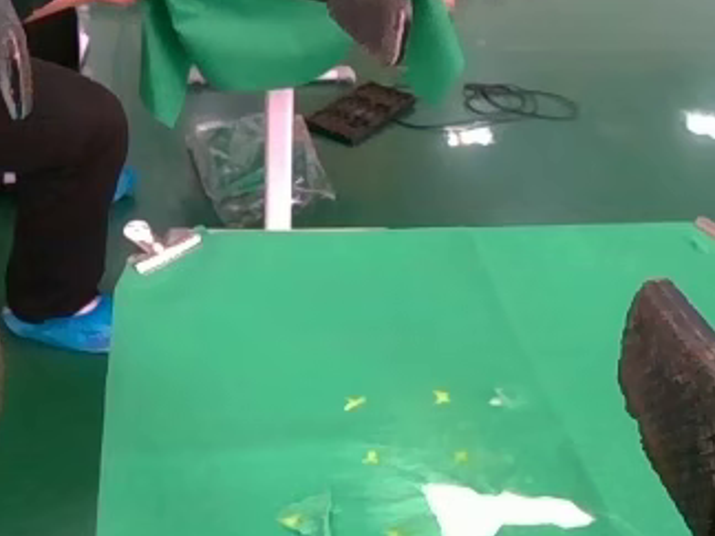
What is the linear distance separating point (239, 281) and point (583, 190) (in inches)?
66.47

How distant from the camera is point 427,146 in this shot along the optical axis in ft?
8.24

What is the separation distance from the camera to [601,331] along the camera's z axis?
812mm

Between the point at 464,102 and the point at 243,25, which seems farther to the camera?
the point at 464,102

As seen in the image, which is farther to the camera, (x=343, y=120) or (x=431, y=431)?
(x=343, y=120)

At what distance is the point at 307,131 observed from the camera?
8.293ft

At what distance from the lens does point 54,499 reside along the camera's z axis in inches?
58.33

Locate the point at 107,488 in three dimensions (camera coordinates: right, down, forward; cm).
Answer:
(-16.8, 14.8, 63.2)

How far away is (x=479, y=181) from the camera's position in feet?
7.85

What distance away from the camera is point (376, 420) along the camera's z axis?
2.319ft

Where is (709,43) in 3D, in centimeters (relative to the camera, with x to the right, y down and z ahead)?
(108.5, -70.6, 313.1)

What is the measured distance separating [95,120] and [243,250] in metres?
0.55

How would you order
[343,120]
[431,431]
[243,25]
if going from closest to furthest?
[431,431] < [243,25] < [343,120]

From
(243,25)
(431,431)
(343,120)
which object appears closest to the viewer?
(431,431)

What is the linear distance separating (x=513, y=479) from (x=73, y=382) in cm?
119.0

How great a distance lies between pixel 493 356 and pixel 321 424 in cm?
15.8

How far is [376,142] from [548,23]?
1018 millimetres

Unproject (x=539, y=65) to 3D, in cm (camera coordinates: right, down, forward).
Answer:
(53.1, -60.7, 293.9)

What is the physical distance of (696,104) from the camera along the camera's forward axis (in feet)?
9.15

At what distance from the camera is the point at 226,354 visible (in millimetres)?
754

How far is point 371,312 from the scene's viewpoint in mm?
809

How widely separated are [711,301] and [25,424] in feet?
3.82
